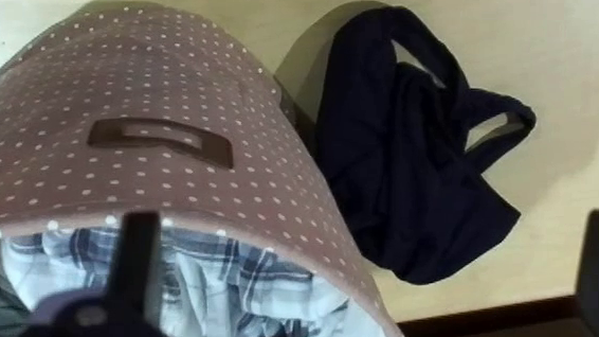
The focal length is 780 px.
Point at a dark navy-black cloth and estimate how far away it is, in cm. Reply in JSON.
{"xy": [430, 218], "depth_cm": 76.7}
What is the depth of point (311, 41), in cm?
80.6
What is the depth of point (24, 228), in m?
0.352
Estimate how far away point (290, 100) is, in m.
0.830
